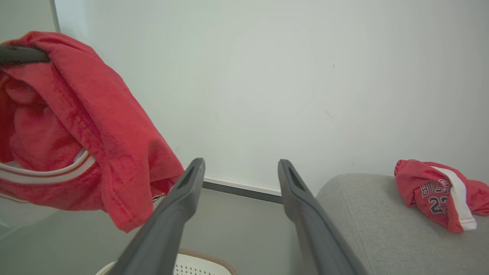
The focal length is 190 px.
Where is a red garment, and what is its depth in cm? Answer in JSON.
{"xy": [96, 114], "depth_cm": 17.3}
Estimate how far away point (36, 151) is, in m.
0.16
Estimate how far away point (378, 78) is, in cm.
59.0
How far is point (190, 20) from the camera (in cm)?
65.7
